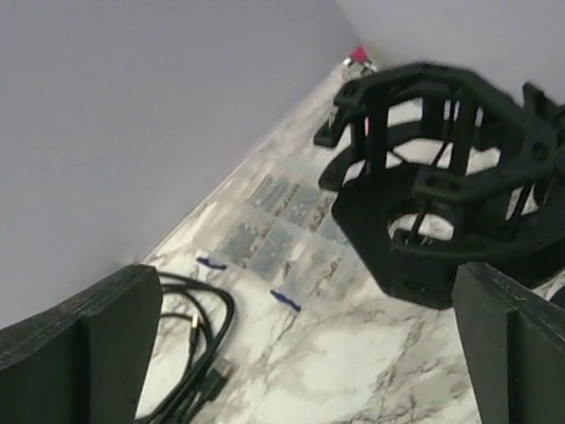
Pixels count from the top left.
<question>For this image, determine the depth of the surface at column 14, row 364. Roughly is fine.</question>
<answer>approximately 87 millimeters</answer>
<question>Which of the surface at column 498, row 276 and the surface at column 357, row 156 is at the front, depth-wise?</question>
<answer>the surface at column 498, row 276</answer>
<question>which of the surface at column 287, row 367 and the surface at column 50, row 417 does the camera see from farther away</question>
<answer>the surface at column 287, row 367</answer>
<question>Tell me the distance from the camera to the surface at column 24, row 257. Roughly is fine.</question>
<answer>approximately 658 millimeters</answer>
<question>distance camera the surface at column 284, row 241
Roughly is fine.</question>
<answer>approximately 615 millimeters</answer>
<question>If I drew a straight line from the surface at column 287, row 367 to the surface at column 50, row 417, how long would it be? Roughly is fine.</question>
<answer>approximately 459 millimeters</answer>
